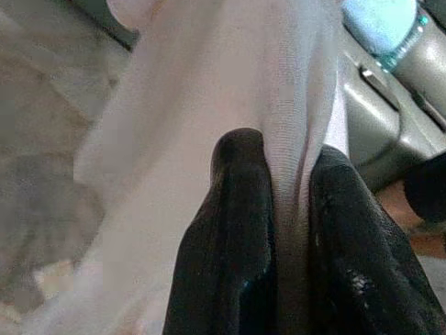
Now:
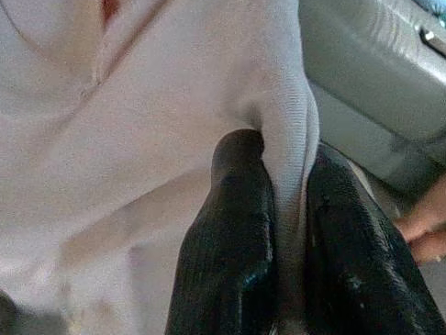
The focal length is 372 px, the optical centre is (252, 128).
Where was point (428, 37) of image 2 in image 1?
[365, 73]
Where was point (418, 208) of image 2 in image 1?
hidden
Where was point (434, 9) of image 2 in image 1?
[372, 50]
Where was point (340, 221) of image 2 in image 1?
on the gripper
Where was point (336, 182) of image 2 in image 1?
on the gripper
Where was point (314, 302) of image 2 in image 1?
on the gripper
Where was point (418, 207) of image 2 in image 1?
hidden
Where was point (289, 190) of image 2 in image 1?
moved
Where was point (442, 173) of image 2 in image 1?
hidden
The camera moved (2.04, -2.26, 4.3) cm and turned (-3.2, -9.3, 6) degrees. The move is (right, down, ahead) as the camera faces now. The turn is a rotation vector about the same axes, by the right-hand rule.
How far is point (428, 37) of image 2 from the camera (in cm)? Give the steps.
Same point in image 1: (365, 73)
Lens distortion: small
Corrected for the turn = (365, 73) rotated by (3.2, 9.3, -6) degrees = (428, 31)
Disparity in y = 31 - 37 = -6 px, too small to triangulate
Depth by eye ~ 91.8 cm
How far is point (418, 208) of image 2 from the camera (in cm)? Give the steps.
Same point in image 1: hidden, so can't triangulate
Depth by eye ~ 102.9 cm
